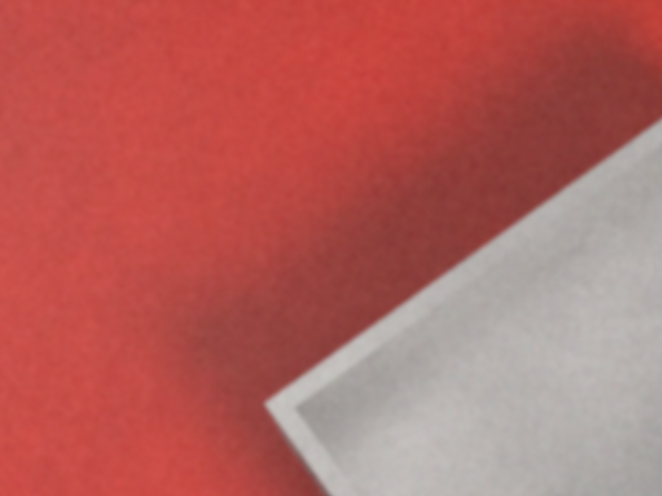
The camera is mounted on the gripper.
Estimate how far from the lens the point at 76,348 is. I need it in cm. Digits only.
47.2

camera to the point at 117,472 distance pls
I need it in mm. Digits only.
452

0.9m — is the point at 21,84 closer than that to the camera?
yes

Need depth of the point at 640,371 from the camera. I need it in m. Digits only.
0.454

